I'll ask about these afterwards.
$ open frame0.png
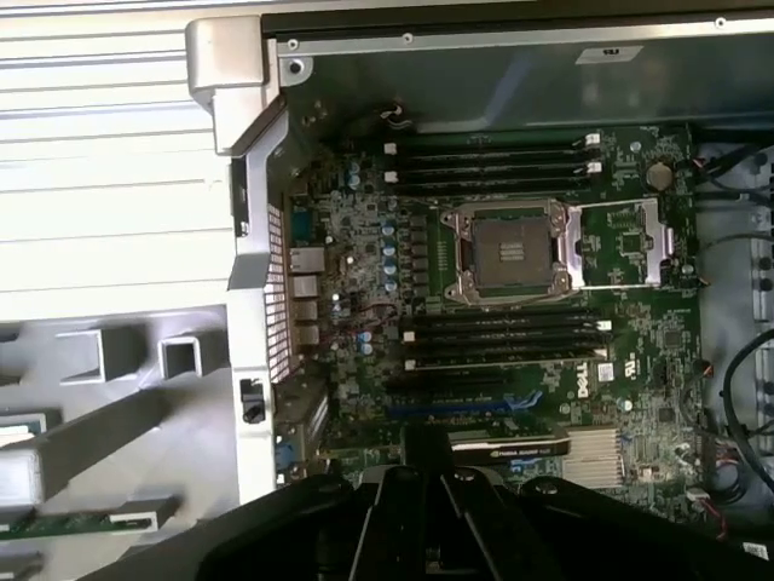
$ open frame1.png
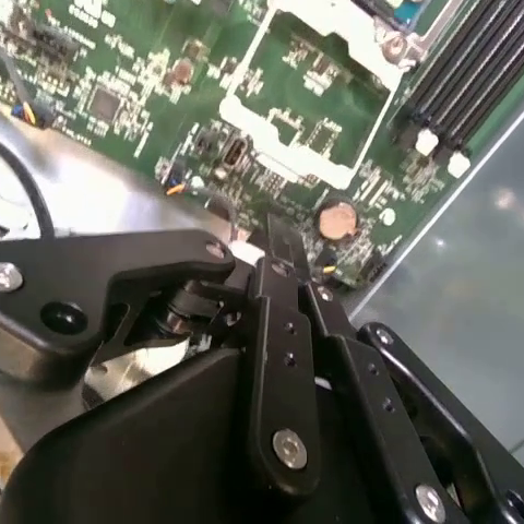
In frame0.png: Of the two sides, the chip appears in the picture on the right.
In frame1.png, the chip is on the left.
